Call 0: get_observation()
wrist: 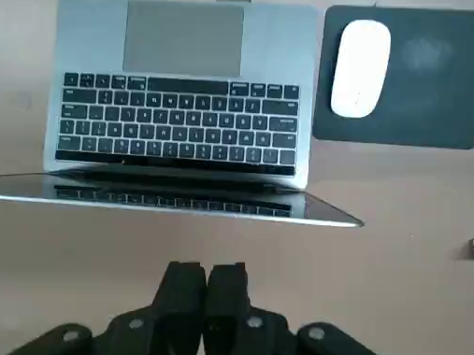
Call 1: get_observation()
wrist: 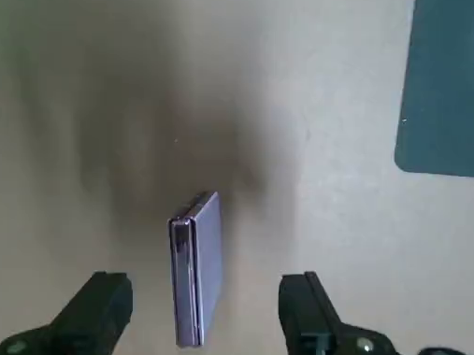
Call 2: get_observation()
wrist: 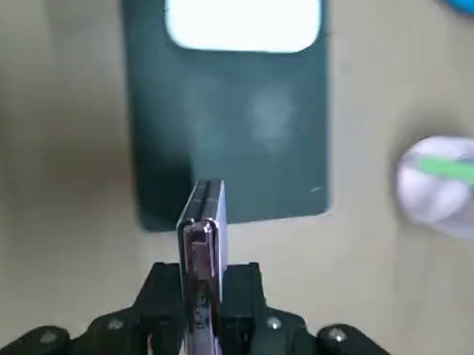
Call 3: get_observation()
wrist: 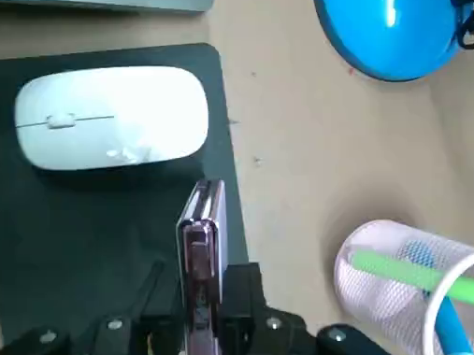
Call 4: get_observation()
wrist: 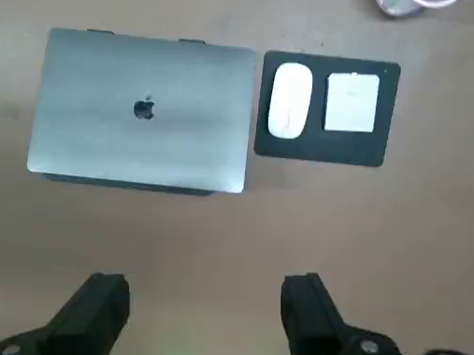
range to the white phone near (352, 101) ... 55.6 cm.
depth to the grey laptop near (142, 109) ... 50.9 cm.
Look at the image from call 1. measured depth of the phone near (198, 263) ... 19.3 cm.
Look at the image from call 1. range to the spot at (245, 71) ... 25.9 cm.
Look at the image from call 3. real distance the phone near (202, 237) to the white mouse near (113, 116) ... 12.2 cm.
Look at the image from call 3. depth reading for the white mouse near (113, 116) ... 20.6 cm.
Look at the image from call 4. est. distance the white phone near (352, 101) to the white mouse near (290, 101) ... 9.8 cm.
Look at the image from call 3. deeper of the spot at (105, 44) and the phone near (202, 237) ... The spot at (105, 44).
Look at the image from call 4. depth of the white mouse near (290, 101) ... 53.8 cm.
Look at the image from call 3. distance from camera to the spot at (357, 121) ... 27.9 cm.
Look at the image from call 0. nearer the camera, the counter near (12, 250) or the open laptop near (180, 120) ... The open laptop.
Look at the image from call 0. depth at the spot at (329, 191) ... 50.0 cm.
